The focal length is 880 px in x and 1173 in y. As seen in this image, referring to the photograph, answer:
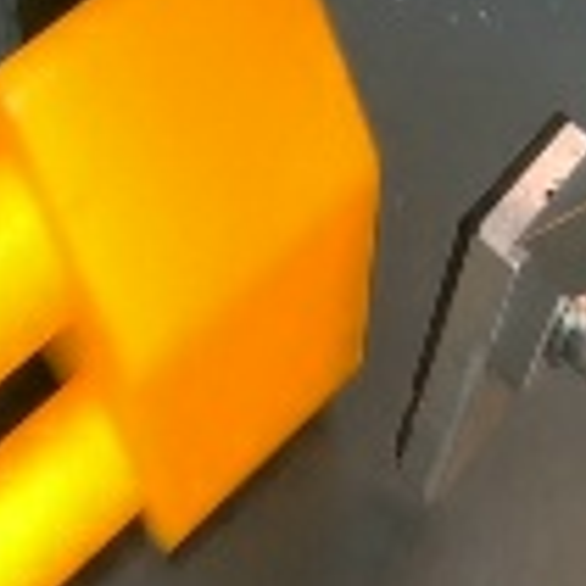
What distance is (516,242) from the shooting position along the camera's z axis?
0.110 m

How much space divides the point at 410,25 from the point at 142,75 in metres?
0.107

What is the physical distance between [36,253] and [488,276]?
0.057m

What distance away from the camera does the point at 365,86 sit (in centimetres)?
19.9

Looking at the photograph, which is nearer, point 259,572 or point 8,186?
point 8,186

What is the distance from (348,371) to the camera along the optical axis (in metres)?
0.146

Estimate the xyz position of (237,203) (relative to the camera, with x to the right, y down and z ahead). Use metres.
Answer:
(-0.008, -0.009, 0.117)

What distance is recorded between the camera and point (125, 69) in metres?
0.115

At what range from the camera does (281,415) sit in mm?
138

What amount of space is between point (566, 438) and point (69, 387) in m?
0.087

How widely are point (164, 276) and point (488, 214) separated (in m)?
0.040

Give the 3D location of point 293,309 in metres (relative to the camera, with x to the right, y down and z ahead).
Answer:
(0.000, 0.002, 0.127)

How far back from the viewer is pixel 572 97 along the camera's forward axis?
20.0cm

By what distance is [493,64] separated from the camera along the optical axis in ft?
0.670

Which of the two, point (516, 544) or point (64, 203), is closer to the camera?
point (64, 203)

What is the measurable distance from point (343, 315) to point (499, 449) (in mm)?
39

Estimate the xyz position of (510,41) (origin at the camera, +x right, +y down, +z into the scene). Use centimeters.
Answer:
(4.8, -4.2, 20.8)

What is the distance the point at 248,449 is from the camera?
0.136 metres

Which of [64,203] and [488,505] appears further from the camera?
[488,505]

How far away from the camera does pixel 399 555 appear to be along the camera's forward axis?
0.475 feet
